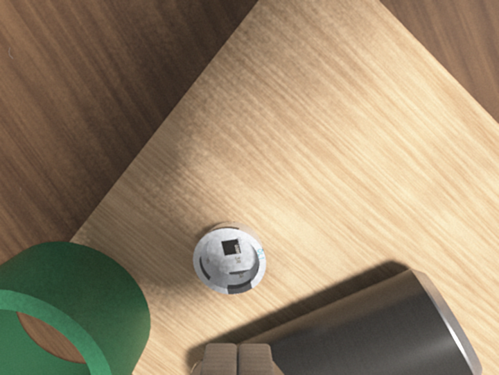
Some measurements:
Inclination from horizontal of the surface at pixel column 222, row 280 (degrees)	81
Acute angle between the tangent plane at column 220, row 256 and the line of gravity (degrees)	90
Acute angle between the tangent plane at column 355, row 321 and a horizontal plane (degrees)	70
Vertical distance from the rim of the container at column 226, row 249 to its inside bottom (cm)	1.1
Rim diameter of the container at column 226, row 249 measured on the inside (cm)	3.1
